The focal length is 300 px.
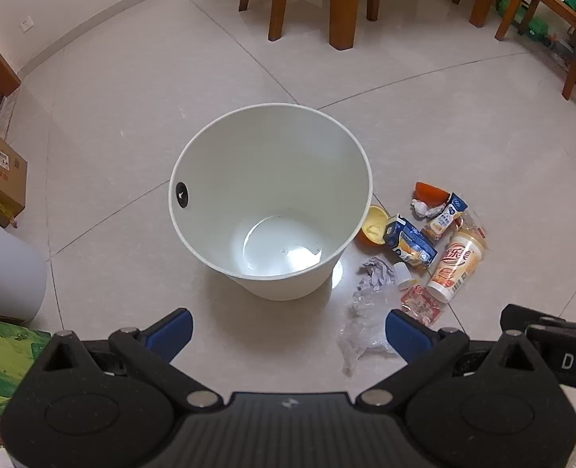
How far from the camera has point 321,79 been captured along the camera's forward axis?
2.333 feet

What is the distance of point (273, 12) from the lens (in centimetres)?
77.4

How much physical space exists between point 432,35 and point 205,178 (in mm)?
1002

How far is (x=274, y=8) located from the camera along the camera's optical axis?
76.0 centimetres

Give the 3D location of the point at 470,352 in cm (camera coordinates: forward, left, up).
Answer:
(7.9, -6.0, -3.9)

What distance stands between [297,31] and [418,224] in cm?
75.1

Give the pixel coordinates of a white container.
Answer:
[10, 268]

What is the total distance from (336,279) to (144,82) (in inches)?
32.24

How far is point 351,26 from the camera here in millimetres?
745

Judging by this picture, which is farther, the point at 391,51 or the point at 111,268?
the point at 391,51

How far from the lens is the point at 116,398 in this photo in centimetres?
5.3

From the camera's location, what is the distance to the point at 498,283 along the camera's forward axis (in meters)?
0.471

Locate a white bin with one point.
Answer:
(269, 196)

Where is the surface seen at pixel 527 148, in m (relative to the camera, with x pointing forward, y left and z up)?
(0.584, -0.649, 0.239)

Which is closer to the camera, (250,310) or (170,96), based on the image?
(250,310)

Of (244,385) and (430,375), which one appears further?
(244,385)

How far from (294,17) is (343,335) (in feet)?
3.423

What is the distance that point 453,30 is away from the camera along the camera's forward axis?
824 mm

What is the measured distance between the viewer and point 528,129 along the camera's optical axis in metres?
0.608
